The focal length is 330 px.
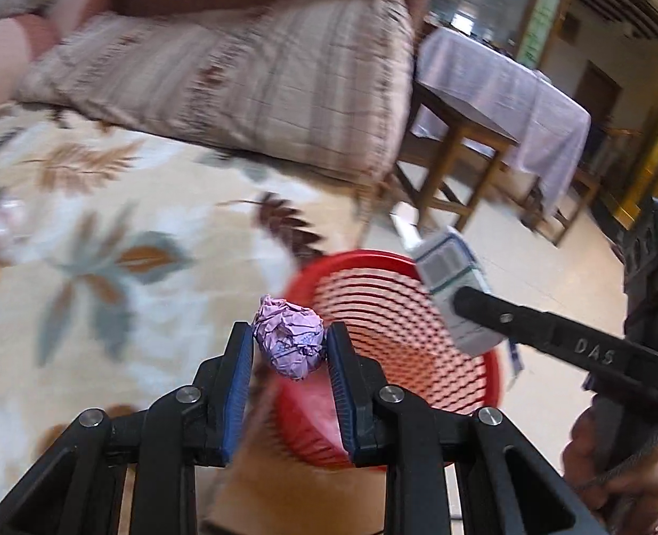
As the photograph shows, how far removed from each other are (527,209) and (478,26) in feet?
6.49

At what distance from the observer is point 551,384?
35.28 inches

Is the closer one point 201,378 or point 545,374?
point 201,378

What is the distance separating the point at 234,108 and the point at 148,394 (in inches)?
14.13

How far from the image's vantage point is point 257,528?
0.852 feet

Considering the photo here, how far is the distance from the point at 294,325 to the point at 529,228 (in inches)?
76.85

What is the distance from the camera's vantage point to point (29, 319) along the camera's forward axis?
0.559 ft

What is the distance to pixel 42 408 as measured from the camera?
0.447 ft

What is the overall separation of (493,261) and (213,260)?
49.69 inches

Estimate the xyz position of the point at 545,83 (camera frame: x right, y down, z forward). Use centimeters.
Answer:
(111.7, -87.1, 117.4)

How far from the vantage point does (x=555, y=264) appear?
1471 mm

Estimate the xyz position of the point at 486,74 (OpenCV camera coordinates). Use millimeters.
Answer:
(803, -915, 1269)

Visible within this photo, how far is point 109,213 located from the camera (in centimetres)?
27.0

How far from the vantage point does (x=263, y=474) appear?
0.30m

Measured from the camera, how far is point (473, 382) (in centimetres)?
28.1

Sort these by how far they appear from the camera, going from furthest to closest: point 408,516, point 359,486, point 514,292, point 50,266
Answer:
1. point 514,292
2. point 359,486
3. point 50,266
4. point 408,516

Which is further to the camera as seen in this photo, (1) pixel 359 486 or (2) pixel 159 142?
(2) pixel 159 142

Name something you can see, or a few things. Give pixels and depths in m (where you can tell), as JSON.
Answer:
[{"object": "cloth-covered table", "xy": [501, 100], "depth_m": 1.322}, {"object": "crumpled purple paper ball", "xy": [290, 343], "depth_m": 0.111}, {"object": "leaf-print blanket", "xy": [106, 234], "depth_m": 0.253}, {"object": "red mesh basket", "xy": [378, 298]}, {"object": "carton box", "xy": [450, 279], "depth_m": 0.200}, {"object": "striped pillow", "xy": [240, 79], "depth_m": 0.392}]
